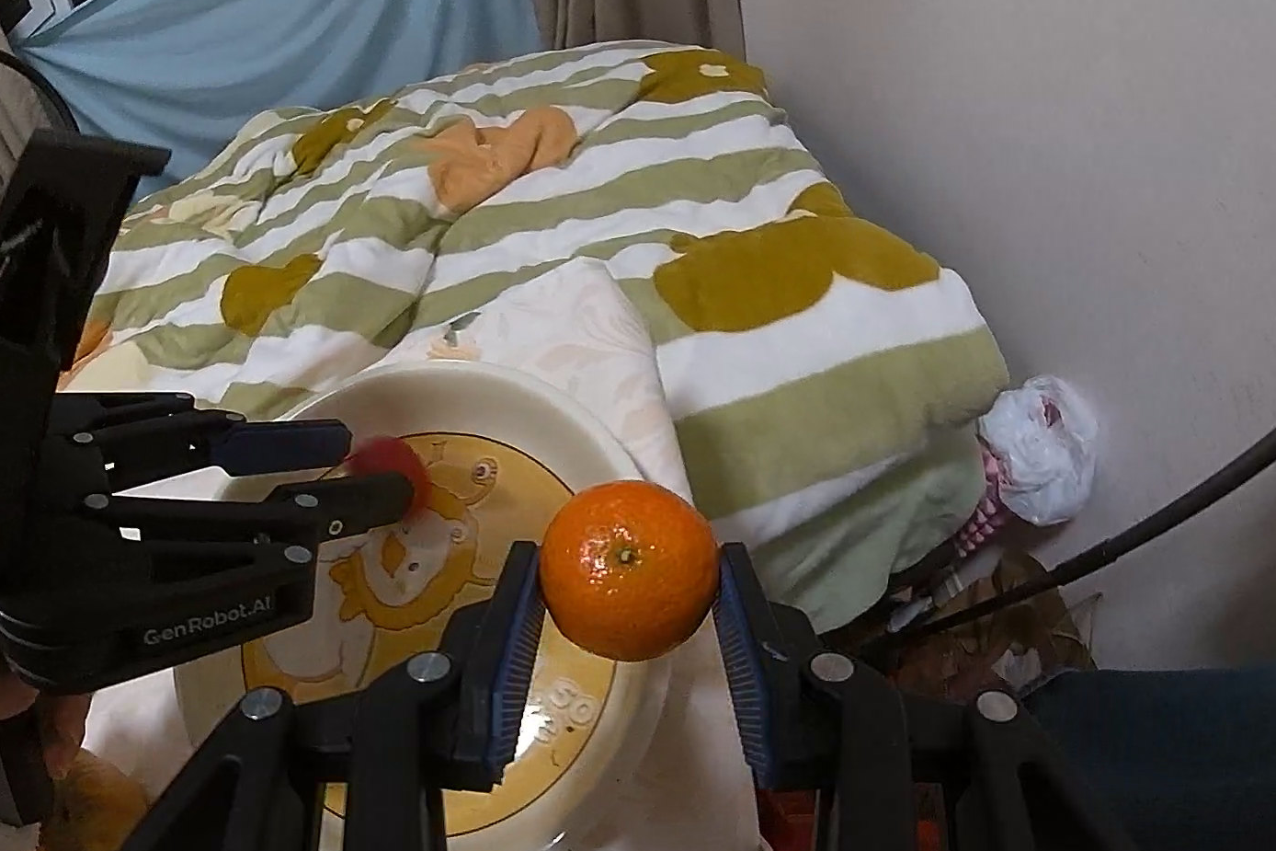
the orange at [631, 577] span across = 0.034 metres.
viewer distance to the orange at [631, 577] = 0.100 metres.
